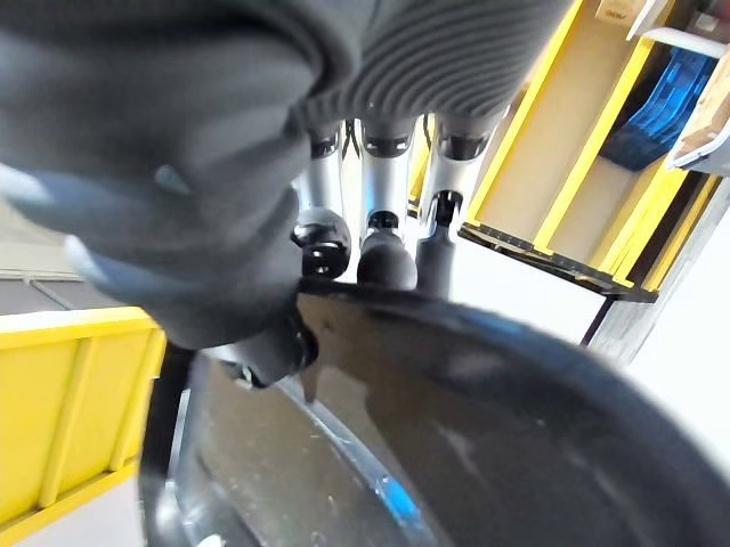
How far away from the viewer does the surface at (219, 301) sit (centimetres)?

Roughly 7.0 cm.

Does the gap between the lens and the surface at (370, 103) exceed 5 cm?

Yes.

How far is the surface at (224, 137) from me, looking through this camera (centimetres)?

The surface at (224, 137) sits about 4.8 cm away.

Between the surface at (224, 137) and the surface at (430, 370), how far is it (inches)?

It comes to 2.6 in.

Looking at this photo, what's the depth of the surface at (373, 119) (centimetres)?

It's roughly 7.4 cm from the lens.

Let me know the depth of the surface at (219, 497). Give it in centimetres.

It's 15.7 cm away.

